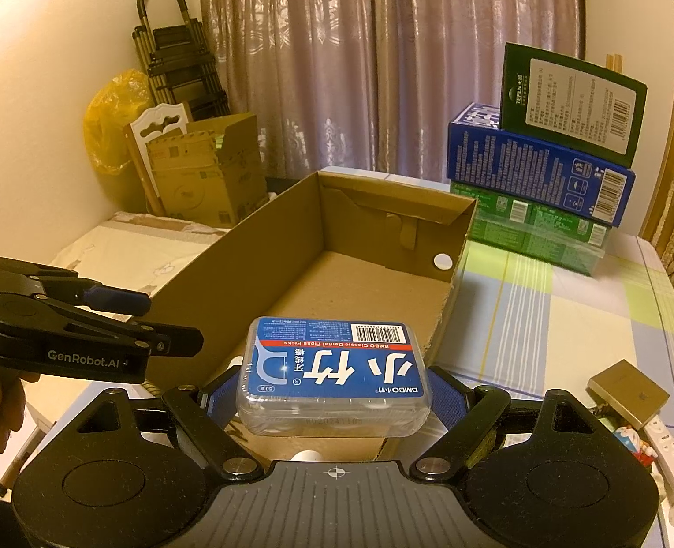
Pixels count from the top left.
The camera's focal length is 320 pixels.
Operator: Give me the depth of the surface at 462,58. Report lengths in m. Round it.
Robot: 1.09 meters, roughly.
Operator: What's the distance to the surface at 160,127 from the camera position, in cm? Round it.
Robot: 121 centimeters, roughly.
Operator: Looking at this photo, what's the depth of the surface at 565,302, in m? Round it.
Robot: The camera is 0.38 meters from the surface at 565,302.
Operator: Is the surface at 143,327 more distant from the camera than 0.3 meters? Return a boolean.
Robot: False
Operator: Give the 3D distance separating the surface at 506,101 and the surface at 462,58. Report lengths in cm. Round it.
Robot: Close to 105 centimeters.
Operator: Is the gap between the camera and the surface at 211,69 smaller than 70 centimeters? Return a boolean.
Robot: False
